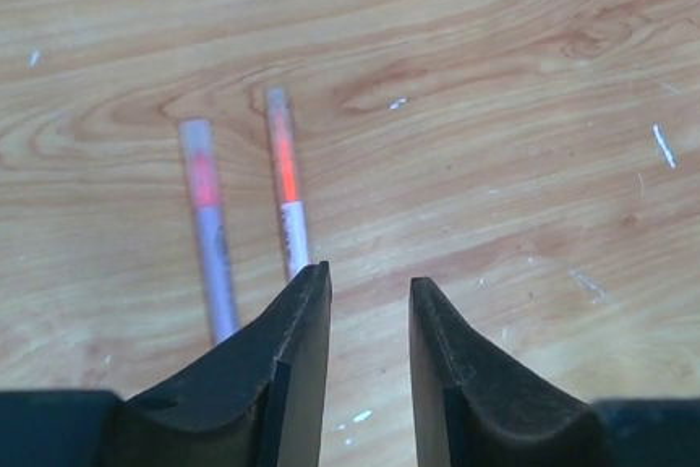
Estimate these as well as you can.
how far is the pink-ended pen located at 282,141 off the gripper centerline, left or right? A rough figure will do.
left: 4 cm

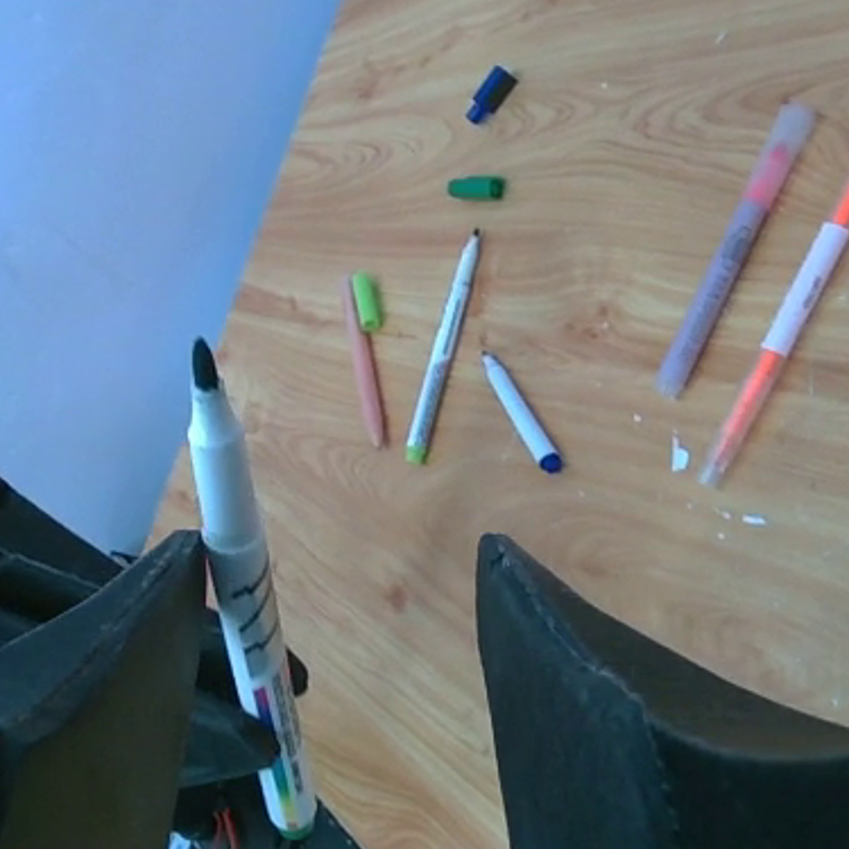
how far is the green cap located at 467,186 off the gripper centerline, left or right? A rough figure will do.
right: 7 cm

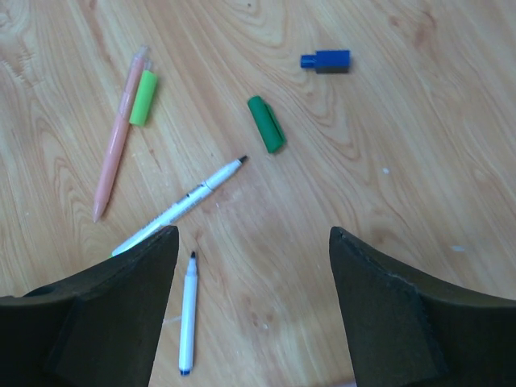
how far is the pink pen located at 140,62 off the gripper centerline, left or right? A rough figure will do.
left: 9 cm

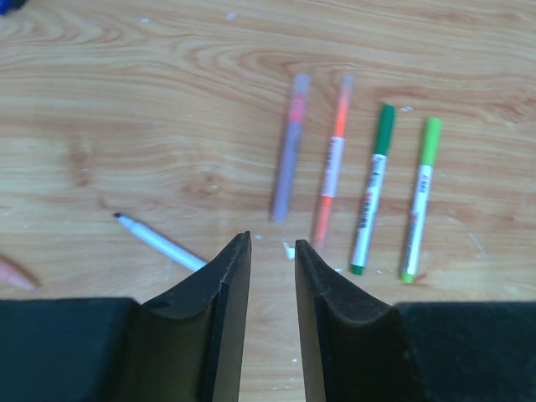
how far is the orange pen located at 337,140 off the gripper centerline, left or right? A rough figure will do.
right: 5 cm

